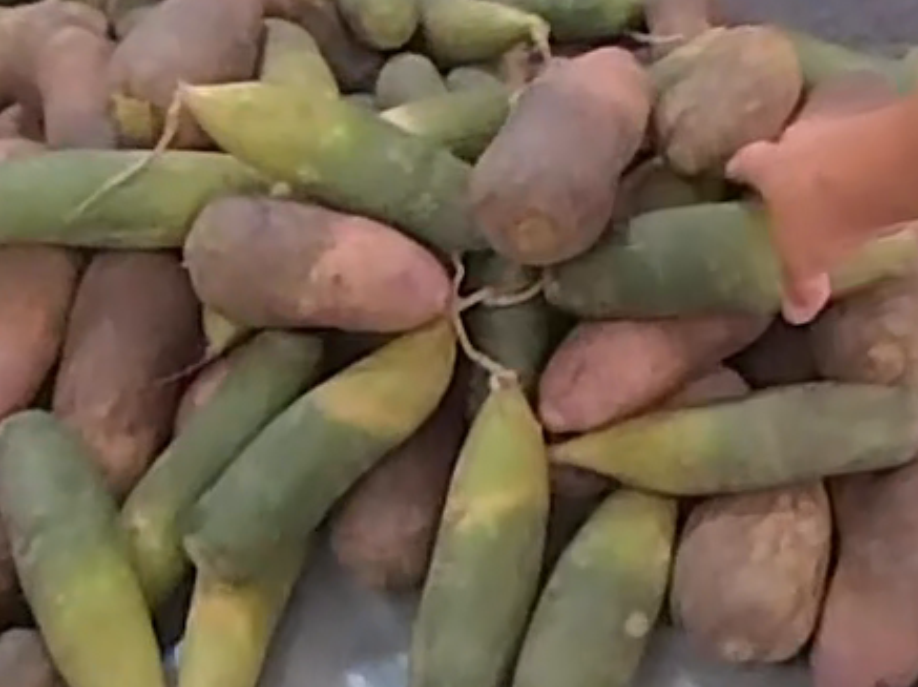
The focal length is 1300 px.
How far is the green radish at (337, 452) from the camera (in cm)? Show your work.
Endpoints: (197, 571), (449, 322)
Physical size ≈ 19.0 cm
Apparent size = √((449 - 197)² + (571 - 322)²) = 354 px
Depth = focal length × physical size / apparent size = 1300 × 19.0 / 354 = 69.8 cm
